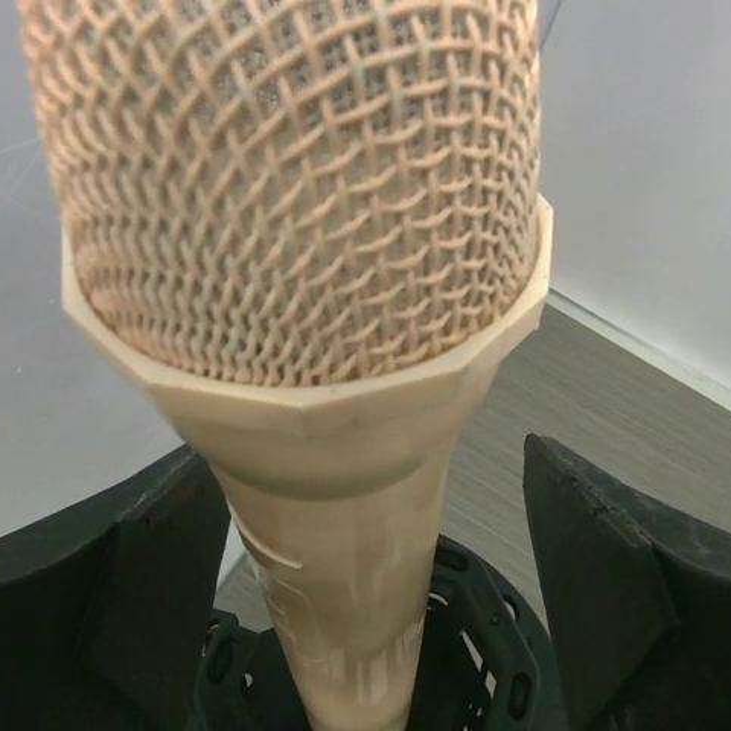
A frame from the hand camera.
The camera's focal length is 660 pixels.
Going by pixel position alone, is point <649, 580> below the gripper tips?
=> Yes.
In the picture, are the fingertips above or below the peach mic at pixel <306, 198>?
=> Below.
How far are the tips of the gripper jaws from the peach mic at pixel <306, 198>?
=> Approximately 3.9 inches.
